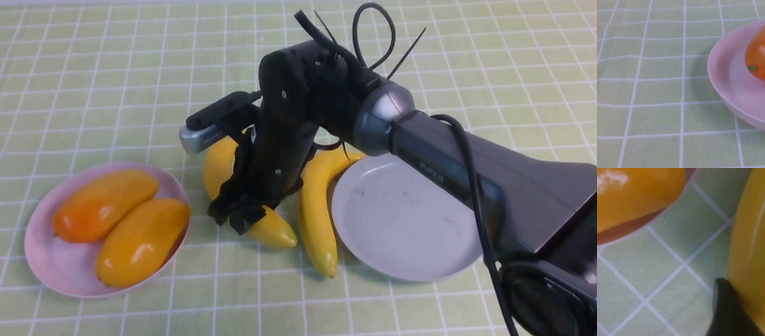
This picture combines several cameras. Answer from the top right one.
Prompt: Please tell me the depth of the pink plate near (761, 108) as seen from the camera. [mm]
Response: 302 mm

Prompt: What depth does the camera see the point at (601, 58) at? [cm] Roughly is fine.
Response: 39 cm

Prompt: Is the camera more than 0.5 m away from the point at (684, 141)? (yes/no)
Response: No

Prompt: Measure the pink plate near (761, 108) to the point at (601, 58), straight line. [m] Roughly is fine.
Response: 0.19 m

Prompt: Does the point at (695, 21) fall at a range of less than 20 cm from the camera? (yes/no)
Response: No

